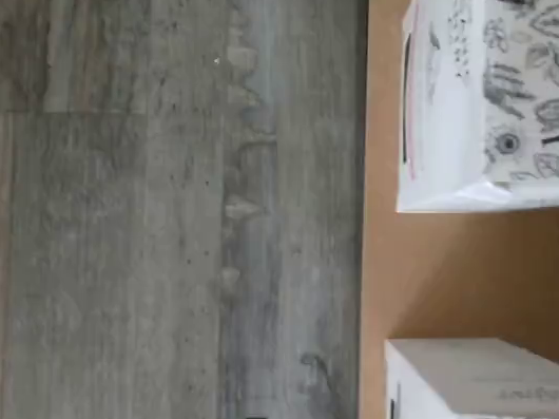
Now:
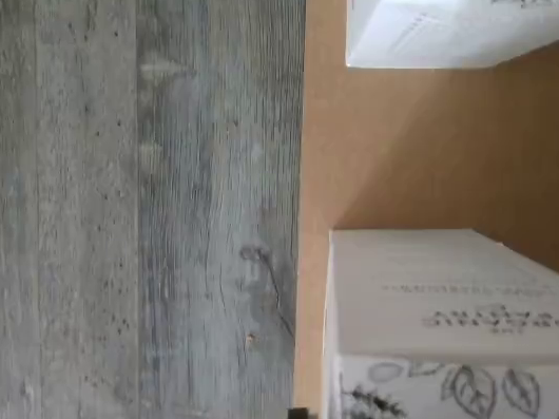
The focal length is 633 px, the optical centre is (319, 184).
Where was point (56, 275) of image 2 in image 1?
[149, 381]
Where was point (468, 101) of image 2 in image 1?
[489, 239]
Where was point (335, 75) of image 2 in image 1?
[388, 218]
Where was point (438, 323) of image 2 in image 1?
[506, 397]
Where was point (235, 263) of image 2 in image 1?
[297, 368]
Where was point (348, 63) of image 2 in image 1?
[398, 210]
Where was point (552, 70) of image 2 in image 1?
[551, 215]
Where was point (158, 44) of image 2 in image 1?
[240, 191]
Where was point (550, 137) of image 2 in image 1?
[553, 266]
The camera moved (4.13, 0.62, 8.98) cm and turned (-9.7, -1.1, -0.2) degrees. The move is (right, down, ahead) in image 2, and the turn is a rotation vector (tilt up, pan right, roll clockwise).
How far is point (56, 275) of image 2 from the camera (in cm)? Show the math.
Match in image 1: (149, 381)
Lens distortion: small
With the camera's turn undone = (149, 381) rotated by (9.7, 1.1, 0.2) degrees = (167, 267)
Shift in x = 167 - 56 = 111 px
Pixels from centre = 167 - 319 = -152 px
Depth = (focal length × move right - pixels from centre × move ahead) / shift = (633 × 4.13 - (-152) × 8.98) / 111 = (2614.29 - (-1364.96)) / 111 = 3979.25 / 111 = 35.8 cm
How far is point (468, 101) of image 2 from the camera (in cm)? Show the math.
Match in image 1: (489, 239)
Lens distortion: small
With the camera's turn undone = (489, 239) rotated by (9.7, 1.1, 0.2) degrees = (502, 132)
Shift in x = 502 - 468 = 34 px
Pixels from centre = 502 - 319 = 183 px
Depth = (focal length × move right - pixels from centre × move ahead) / shift = (633 × 4.13 - 183 × 8.98) / 34 = (2614.29 - 1643.34) / 34 = 970.95 / 34 = 28.6 cm
